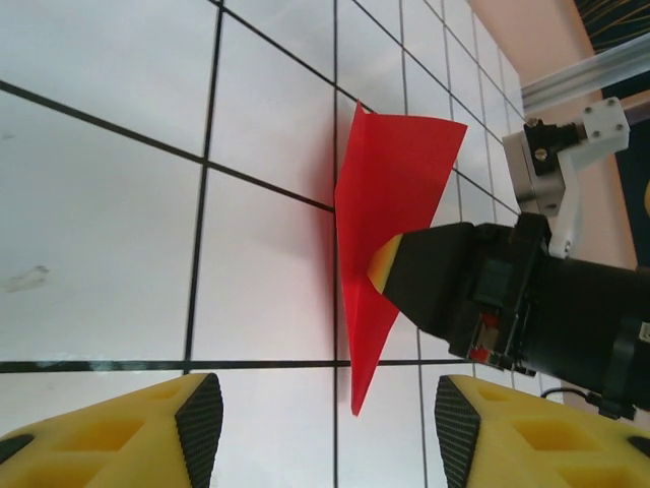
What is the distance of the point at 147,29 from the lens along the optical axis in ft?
0.640

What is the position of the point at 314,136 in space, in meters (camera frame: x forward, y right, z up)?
(0.273, -0.006, 0.074)

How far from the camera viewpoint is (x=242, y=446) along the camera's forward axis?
0.193m

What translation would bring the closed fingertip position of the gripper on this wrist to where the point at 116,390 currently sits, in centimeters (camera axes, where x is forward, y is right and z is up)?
(6.3, -8.3, -2.3)

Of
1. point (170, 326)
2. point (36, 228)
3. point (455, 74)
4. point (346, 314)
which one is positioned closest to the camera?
point (36, 228)

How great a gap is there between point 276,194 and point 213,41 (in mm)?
92

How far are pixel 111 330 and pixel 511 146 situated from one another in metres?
0.206

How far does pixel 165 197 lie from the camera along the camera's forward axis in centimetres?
18.7

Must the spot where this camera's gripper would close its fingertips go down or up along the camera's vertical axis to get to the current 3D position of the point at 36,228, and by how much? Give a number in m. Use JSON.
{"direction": "up", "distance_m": 0.041}

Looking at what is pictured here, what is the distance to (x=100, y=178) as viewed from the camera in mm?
167

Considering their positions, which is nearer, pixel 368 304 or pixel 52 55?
pixel 52 55

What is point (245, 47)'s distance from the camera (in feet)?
0.789

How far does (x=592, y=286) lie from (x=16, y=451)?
186 mm

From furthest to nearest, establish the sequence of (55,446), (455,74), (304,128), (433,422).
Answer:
1. (455,74)
2. (433,422)
3. (304,128)
4. (55,446)

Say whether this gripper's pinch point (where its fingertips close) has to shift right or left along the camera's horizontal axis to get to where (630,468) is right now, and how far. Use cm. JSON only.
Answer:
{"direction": "right", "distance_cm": 4.2}

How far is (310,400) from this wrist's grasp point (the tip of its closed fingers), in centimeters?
14.7

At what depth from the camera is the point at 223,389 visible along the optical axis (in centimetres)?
19.1

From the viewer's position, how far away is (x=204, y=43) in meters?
0.219

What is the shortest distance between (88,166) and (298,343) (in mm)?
138

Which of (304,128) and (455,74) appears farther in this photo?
(455,74)

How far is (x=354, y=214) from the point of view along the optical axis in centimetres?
25.5

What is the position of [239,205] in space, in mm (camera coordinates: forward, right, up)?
(217, -45, 22)

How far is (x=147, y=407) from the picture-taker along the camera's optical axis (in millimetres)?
74

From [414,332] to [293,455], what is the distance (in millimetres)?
146

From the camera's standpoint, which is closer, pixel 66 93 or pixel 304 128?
pixel 66 93

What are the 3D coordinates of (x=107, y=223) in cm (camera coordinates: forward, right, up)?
(16.6, -9.0, 1.0)

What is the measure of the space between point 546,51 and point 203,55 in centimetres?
68.1
